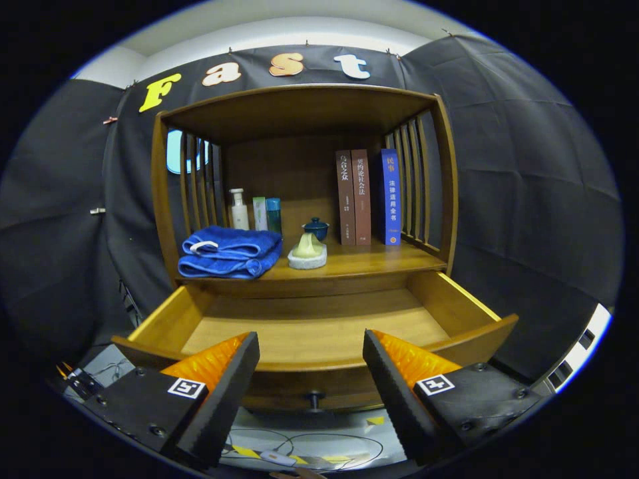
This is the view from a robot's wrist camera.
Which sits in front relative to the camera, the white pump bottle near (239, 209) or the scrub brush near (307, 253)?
The scrub brush is nearer the lens.
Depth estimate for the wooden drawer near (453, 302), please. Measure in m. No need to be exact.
Roughly 0.30 m from the viewpoint.
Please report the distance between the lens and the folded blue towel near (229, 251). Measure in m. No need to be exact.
0.37 m, roughly.
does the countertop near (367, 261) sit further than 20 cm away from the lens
Yep.
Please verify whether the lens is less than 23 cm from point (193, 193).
Nope.
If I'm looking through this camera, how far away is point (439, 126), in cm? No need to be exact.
That's 32 cm.
